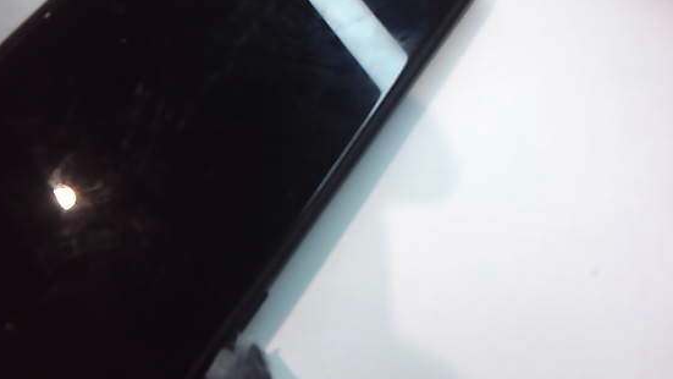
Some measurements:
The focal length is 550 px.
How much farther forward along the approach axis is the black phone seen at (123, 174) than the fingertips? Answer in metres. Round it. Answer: 0.03 m
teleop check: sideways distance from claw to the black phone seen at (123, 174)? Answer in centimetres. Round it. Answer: 3 cm left
